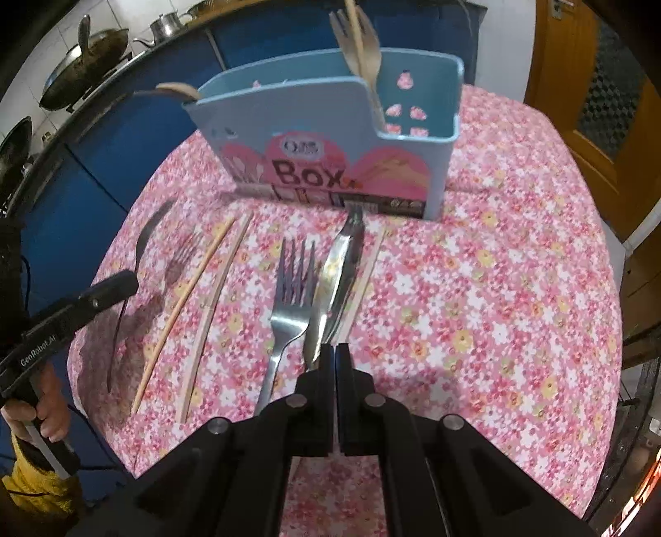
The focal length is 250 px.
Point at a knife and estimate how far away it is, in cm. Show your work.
Position in the image: (341, 267)
Edges: (318, 282), (348, 293)
Apparent size = √((348 − 318)² + (293 − 282)²) = 32 px
Actual size ≈ 2.1 cm
Depth = focal length × actual size ÷ apparent size = 250 × 2.1 ÷ 32 = 16.4 cm
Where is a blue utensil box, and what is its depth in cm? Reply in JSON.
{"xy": [292, 125], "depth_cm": 12.7}
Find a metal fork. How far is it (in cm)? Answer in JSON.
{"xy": [292, 305], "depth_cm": 16.1}
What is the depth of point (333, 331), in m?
0.148
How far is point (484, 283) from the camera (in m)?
0.143
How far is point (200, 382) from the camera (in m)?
0.150
